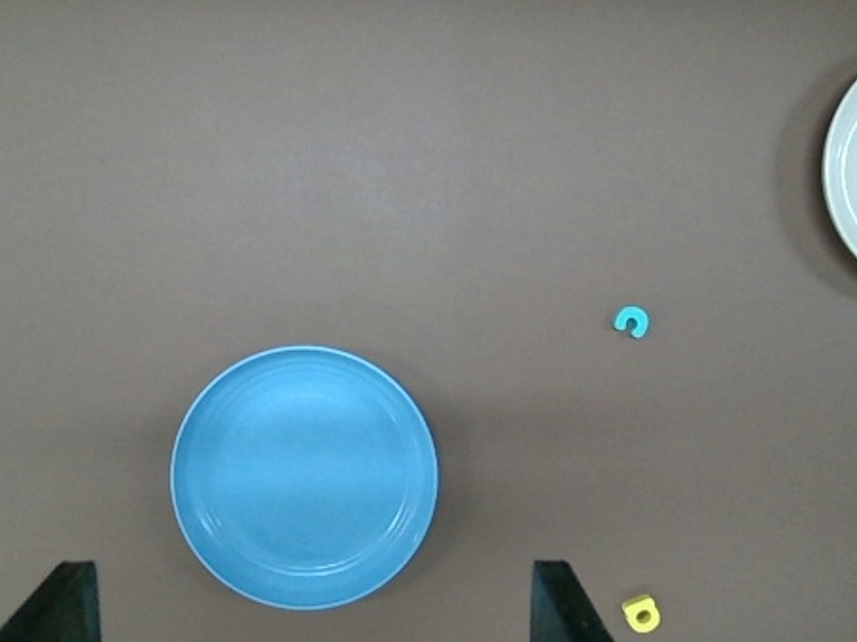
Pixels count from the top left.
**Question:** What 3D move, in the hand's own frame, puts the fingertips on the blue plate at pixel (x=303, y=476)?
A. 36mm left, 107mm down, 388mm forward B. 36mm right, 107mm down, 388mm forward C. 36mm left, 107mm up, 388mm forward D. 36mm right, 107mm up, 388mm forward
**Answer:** A. 36mm left, 107mm down, 388mm forward

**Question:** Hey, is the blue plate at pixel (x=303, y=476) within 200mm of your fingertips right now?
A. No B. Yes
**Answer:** A. No

